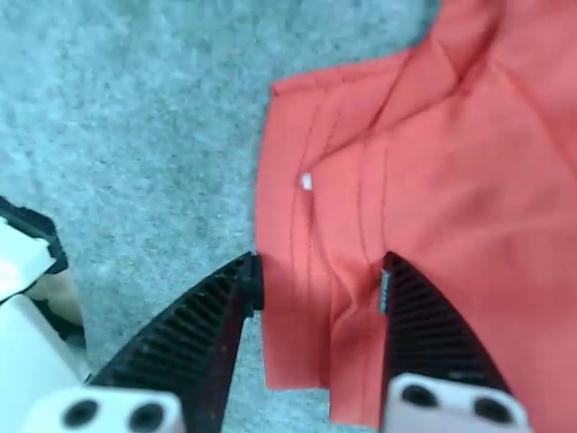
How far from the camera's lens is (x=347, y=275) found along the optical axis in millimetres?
118

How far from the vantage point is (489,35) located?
87mm

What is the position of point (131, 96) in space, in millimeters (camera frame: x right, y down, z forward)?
(-41, -31, 110)

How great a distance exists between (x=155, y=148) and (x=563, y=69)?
0.101 meters

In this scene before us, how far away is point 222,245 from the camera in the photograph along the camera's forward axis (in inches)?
5.09

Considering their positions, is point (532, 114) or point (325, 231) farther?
point (325, 231)

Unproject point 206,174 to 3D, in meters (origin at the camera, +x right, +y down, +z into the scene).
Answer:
(-0.022, -0.011, 0.117)

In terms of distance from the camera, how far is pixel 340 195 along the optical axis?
0.358ft

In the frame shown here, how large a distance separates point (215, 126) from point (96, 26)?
3.7cm

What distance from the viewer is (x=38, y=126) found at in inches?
4.69

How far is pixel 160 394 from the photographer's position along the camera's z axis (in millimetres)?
77

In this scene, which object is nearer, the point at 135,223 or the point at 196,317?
the point at 196,317

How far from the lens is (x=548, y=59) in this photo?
85 millimetres

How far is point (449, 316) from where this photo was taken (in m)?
0.093

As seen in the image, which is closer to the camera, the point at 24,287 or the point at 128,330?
the point at 24,287

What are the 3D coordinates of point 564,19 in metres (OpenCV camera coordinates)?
(0.056, -0.038, 0.081)

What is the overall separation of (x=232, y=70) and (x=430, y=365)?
0.080 meters

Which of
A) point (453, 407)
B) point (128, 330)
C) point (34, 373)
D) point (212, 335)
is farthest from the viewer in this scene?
point (128, 330)

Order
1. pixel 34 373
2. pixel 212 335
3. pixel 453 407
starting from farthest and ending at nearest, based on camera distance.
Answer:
pixel 34 373
pixel 212 335
pixel 453 407

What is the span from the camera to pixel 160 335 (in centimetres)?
9.3

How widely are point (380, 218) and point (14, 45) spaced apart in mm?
107

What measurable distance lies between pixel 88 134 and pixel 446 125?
97mm

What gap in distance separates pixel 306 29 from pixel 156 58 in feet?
0.127
